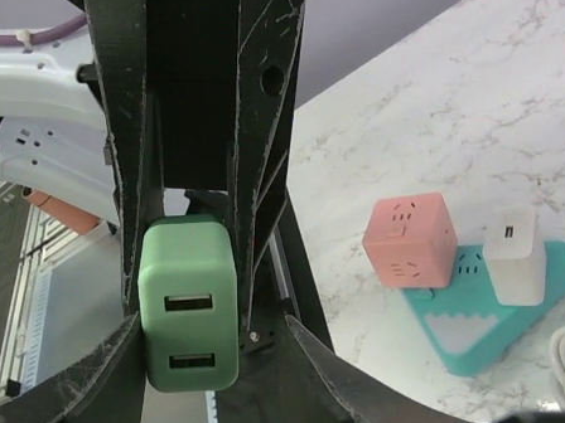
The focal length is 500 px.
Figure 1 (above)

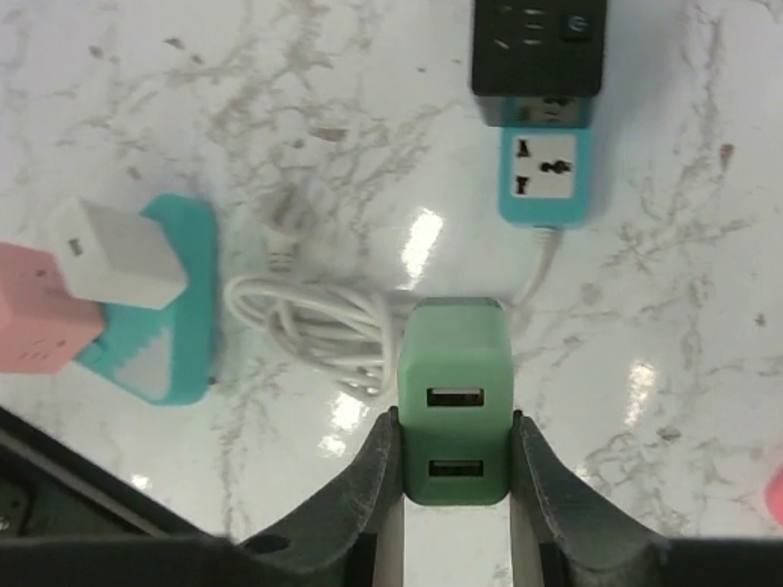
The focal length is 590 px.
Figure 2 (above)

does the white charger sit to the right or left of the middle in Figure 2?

Left.

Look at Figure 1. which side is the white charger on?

Right.

